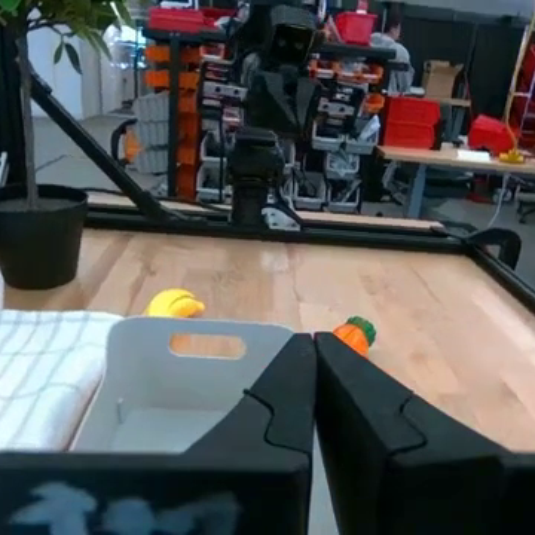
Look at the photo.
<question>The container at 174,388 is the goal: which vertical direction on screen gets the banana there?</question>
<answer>Down</answer>
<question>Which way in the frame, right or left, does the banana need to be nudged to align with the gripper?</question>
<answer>Right</answer>
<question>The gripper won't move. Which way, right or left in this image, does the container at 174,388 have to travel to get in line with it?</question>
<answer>Right</answer>
